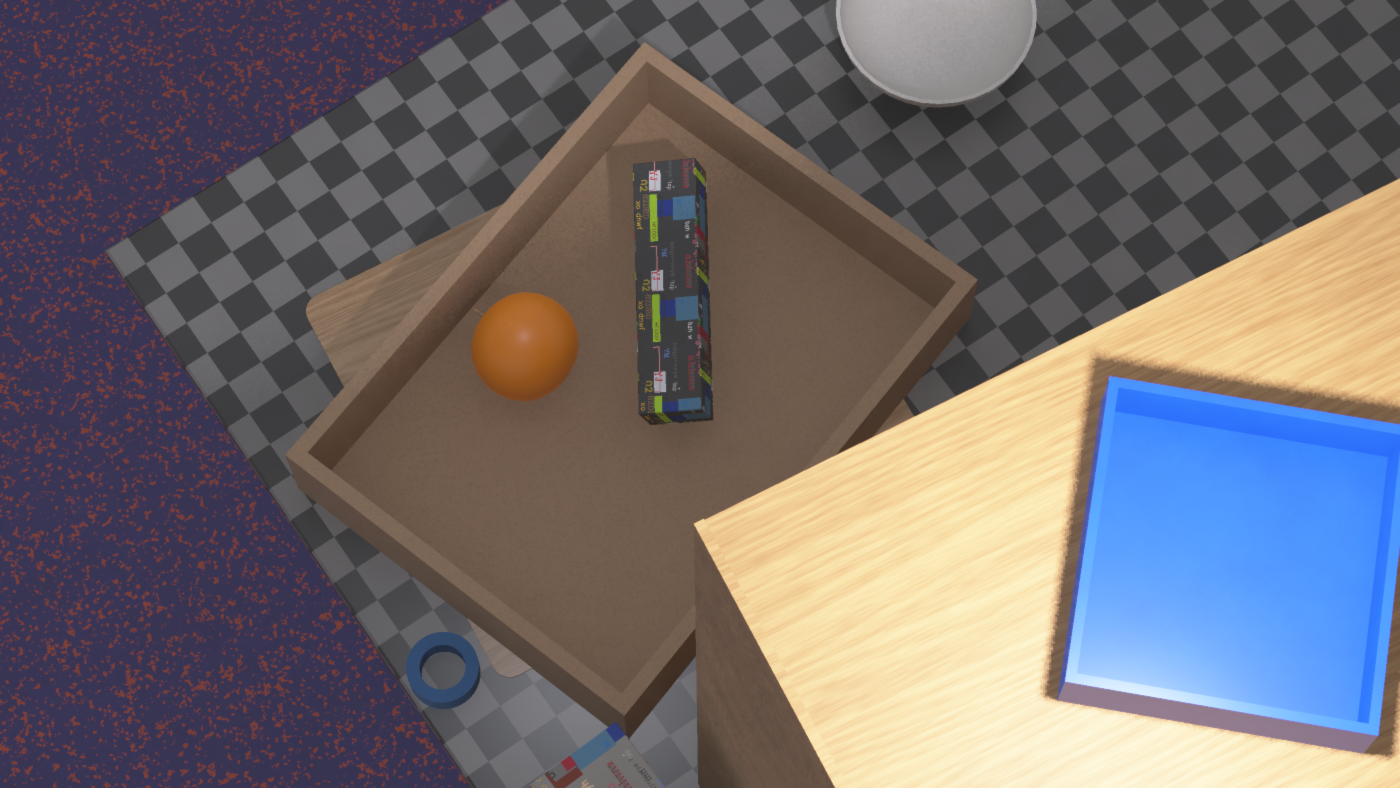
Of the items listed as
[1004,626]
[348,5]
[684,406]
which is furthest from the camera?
[348,5]

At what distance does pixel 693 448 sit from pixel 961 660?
69.6 cm

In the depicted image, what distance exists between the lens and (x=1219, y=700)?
5.248ft

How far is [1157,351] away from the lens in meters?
1.70

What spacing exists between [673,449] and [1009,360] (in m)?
0.25

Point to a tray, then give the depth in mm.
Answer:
(1236, 566), 1660 mm

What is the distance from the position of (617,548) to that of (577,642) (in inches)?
2.91

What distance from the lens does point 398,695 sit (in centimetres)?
303.1

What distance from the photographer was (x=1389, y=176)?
7.856 ft

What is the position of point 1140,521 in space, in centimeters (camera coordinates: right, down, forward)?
(22.6, 6.6, 166.8)

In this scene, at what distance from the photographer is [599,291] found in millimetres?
2363

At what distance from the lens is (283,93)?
3237 millimetres

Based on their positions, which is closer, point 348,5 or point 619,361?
point 619,361

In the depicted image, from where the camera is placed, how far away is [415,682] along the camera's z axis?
2249mm

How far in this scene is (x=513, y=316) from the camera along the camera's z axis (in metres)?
2.27

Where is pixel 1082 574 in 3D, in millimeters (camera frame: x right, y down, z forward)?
(191, 90, 1621)

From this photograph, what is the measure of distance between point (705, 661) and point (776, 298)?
52.5 cm

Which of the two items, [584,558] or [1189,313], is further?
[584,558]
